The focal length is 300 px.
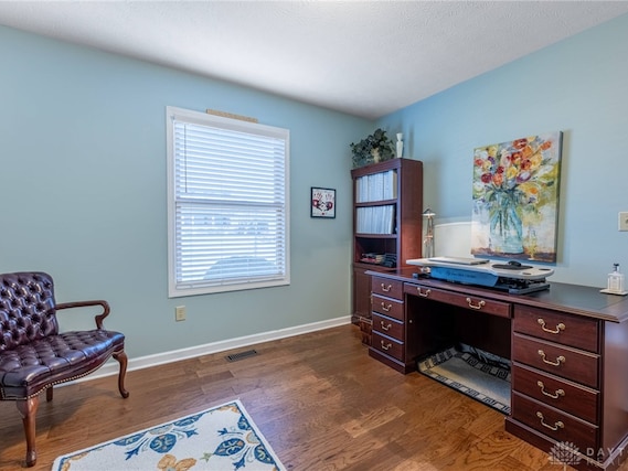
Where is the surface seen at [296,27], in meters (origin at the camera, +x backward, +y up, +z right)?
(-1.97, 1.37, -0.11)

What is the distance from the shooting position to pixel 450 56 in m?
2.31

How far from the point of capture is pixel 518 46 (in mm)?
2170

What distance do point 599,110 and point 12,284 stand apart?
12.9 ft

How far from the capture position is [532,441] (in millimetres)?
1561

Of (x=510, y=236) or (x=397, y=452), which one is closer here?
(x=397, y=452)

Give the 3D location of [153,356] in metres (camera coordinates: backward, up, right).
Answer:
(-2.51, -1.01, -1.33)

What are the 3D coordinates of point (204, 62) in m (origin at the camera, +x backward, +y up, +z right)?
(-2.43, 1.40, -0.88)

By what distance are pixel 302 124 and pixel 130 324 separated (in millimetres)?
2470

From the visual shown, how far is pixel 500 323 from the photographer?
2403 mm

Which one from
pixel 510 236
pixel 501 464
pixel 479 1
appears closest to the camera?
pixel 501 464

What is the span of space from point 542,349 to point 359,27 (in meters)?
2.20

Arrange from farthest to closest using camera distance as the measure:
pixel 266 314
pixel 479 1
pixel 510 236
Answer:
pixel 266 314
pixel 510 236
pixel 479 1

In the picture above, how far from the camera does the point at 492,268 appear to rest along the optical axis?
185 cm

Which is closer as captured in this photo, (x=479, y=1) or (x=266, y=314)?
(x=479, y=1)

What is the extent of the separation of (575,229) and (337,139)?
235 cm

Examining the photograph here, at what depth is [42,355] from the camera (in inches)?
64.9

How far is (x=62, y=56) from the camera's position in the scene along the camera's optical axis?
7.12 ft

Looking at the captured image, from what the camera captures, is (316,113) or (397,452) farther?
(316,113)

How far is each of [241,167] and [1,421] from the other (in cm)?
236

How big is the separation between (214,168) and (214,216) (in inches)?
17.5

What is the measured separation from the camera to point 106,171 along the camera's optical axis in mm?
2324

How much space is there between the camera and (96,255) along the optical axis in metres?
2.30
